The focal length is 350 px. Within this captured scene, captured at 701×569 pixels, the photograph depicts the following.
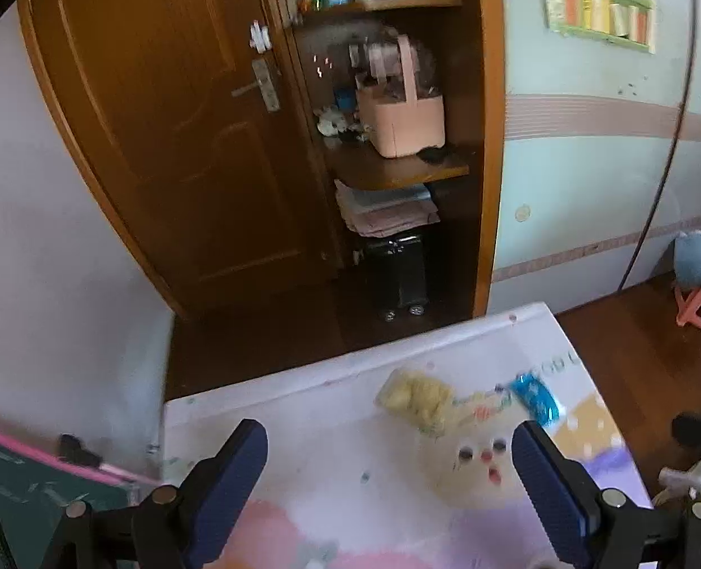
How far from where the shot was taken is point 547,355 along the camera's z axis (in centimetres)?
44.1

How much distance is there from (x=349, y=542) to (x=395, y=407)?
18.6 centimetres

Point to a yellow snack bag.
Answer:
(415, 397)

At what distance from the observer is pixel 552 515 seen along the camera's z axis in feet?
0.21

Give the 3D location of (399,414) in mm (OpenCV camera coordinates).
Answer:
(63, 168, 426)

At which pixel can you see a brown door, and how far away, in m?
(179,136), 1.055 m

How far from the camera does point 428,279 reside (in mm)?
1263

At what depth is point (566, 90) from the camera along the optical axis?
1.943 feet

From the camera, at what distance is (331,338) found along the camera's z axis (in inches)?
54.56

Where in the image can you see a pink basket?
[408, 112]

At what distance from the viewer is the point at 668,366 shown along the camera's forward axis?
0.95m

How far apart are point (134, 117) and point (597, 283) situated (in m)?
1.87

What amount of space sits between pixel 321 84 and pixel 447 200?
611mm

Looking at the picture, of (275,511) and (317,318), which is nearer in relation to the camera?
(275,511)

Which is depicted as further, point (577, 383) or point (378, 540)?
point (577, 383)

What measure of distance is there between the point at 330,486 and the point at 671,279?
1.89 m

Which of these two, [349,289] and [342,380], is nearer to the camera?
[342,380]

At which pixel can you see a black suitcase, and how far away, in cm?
[399, 276], 121.9 cm

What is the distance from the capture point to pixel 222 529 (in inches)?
2.79

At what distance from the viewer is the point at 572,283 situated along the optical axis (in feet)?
3.66

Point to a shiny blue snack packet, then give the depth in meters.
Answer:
(536,395), 0.384 meters

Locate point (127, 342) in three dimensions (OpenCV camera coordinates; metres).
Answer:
(-0.890, 0.195, 1.158)

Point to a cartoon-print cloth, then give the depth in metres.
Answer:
(365, 514), 0.350 metres
